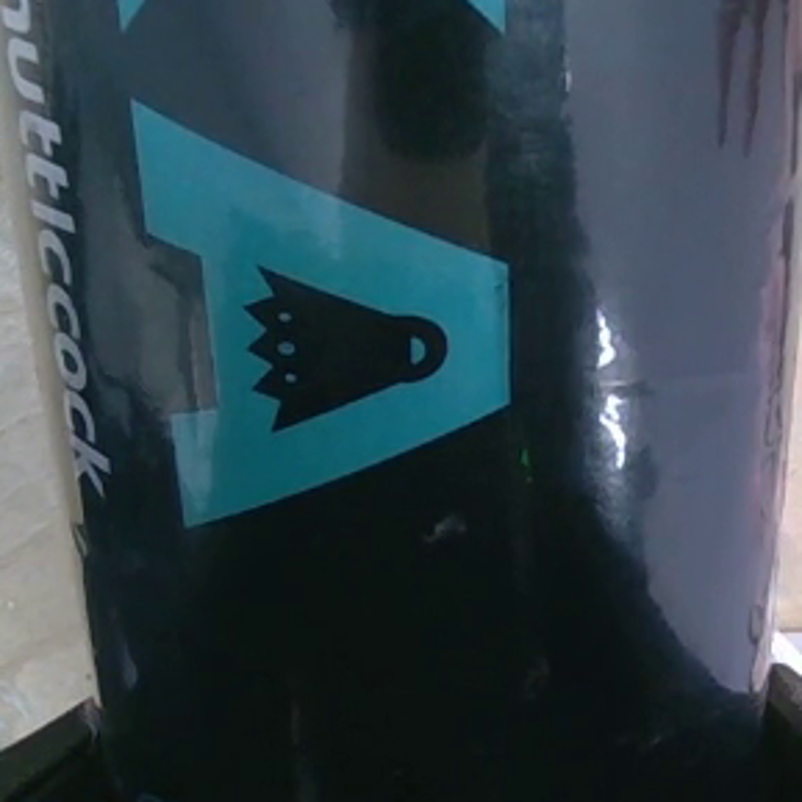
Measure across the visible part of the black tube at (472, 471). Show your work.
Actual size: about 6.0 cm
Endpoints: (67, 471), (781, 471)
Size in pixels = 781 - 67 = 714 px
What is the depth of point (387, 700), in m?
0.09
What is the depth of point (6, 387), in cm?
19.3
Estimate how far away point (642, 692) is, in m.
0.10
